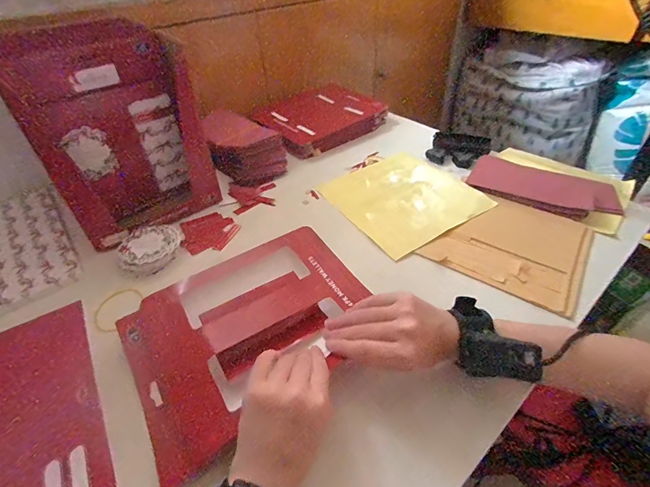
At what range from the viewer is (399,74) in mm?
1380

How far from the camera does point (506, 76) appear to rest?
125.0 cm

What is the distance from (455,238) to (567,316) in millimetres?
165

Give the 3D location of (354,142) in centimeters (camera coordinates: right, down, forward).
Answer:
(6.3, -21.5, 73.3)

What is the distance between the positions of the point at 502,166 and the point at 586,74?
914mm

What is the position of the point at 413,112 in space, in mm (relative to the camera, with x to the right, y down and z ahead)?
(375, -555, 1451)

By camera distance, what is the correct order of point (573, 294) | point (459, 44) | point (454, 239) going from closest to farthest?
point (573, 294)
point (454, 239)
point (459, 44)

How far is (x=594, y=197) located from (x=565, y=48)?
89.0cm

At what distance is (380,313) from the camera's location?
0.33 meters

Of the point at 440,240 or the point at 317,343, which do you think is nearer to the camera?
the point at 317,343

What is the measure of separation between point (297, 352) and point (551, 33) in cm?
133.7

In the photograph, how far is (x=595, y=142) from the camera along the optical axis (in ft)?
4.01

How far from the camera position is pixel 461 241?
0.49m

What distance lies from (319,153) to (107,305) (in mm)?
460

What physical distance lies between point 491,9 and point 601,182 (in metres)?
0.89

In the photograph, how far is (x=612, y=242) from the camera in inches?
19.55

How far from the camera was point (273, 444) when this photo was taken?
0.29 m

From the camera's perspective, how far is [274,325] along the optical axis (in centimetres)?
38.1

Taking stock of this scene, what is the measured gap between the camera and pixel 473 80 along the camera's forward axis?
129.7cm

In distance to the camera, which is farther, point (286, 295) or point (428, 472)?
point (286, 295)

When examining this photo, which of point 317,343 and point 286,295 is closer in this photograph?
point 317,343

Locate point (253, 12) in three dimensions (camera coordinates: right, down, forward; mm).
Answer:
(-148, -479, 710)

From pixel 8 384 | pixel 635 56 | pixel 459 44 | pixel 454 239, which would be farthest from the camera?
pixel 459 44
